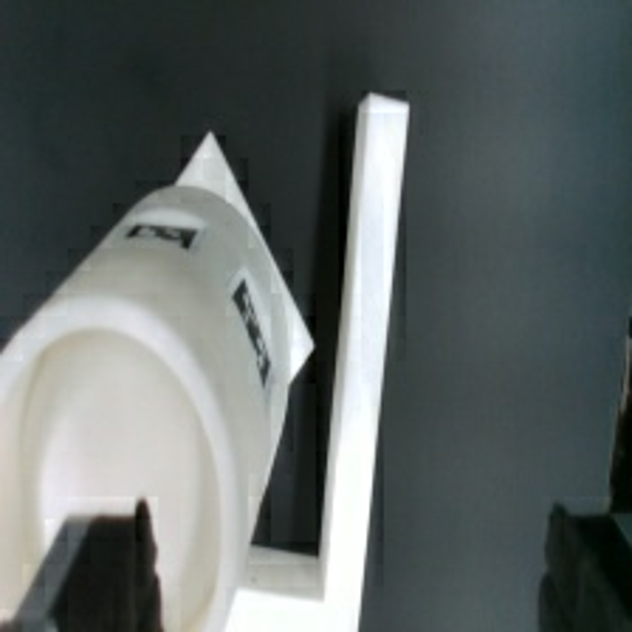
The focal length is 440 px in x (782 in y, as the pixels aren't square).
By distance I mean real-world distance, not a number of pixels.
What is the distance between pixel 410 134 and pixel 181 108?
0.414 feet

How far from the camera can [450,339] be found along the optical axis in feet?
0.87

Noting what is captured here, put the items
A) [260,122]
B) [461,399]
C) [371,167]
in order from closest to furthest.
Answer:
[371,167] → [260,122] → [461,399]

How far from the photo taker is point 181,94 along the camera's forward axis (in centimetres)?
23.9

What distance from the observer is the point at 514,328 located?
0.880 feet

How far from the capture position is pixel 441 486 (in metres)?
0.27

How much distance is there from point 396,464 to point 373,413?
1.79 inches

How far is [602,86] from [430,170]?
0.11 meters

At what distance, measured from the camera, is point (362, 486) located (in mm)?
236

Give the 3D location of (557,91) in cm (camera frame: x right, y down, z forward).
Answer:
(13.7, -7.1, 25.9)

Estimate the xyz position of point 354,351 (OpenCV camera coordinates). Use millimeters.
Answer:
(17, 12, 229)

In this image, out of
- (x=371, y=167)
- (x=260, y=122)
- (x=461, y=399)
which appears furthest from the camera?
(x=461, y=399)

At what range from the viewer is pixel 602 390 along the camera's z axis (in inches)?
10.90

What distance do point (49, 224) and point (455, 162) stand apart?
0.735ft

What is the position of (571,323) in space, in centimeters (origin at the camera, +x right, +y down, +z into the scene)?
(15.2, 0.4, 27.1)

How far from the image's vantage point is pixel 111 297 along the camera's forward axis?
10.4 cm

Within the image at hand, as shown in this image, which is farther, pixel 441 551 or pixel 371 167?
pixel 441 551

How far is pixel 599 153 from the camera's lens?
26.5 centimetres

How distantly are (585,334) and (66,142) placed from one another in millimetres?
303

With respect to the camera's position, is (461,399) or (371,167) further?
(461,399)

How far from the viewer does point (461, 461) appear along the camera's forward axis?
272mm

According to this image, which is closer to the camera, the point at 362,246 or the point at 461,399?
the point at 362,246

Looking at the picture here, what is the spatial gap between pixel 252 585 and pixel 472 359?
147 mm
